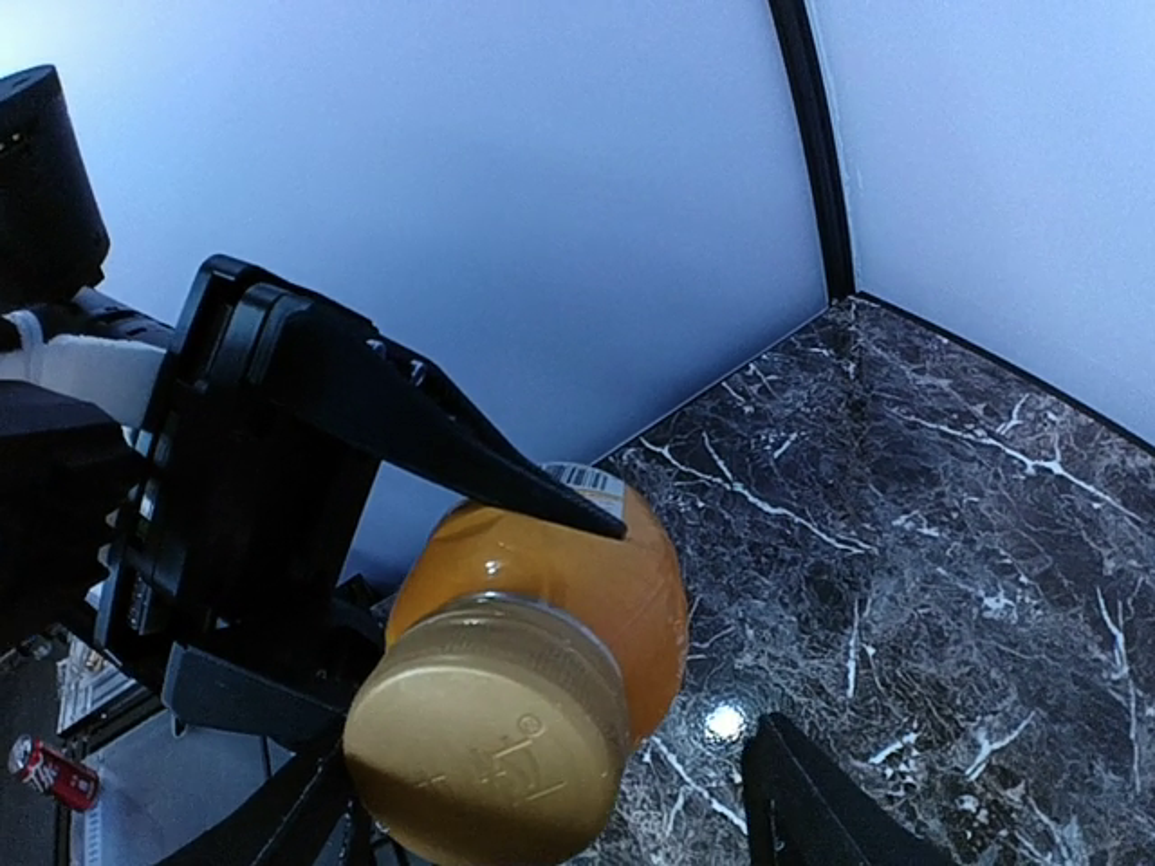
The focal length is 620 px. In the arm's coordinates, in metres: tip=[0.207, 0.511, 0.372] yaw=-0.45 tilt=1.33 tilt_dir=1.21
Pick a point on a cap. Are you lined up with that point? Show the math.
Cap: at (488, 731)
Going straight down, the gripper lands at: (562, 747)
Error right in the image ≈ 0.000 m
Error up in the image ≈ -0.007 m (as if seen from straight overhead; perspective puts the point's pixel above the landing spot)
Image right, in the arm's axes = (cos(yaw), sin(yaw)) = (cos(-0.45), sin(-0.45)) = (0.900, -0.435)
Image up, in the arm's axes = (-sin(yaw), cos(yaw)) = (0.435, 0.900)
Move = error right * image right + error up * image up = 0.000 * (0.900, -0.435) + (-0.007) * (0.435, 0.900) = (-0.003, -0.006) m
New position = tip + move = (0.207, 0.511) + (-0.003, -0.006) = (0.204, 0.505) m
Distance to move = sqrt((-0.003)^2 + (-0.006)^2) = 0.007 m
Lined up (within 0.02 m)? 0.007 < 0.02, so yes
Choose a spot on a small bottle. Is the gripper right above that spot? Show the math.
Small bottle: at (531, 666)
Going straight down, the gripper lands at: (562, 747)
Error right in the image ≈ 0.007 m (as if seen from straight overhead; perspective puts the point's pixel left of the landing spot)
Error up in the image ≈ 0.000 m
Image right, in the arm's axes = (cos(yaw), sin(yaw)) = (cos(-0.45), sin(-0.45)) = (0.900, -0.435)
Image up, in the arm's axes = (-sin(yaw), cos(yaw)) = (0.435, 0.900)
Move = error right * image right + error up * image up = 0.007 * (0.900, -0.435) + 0.000 * (0.435, 0.900) = (0.006, -0.003) m
New position = tip + move = (0.207, 0.511) + (0.006, -0.003) = (0.213, 0.508) m
Distance to move = sqrt(0.006^2 + (-0.003)^2) = 0.007 m
Lined up (within 0.02 m)? 0.007 < 0.02, so yes
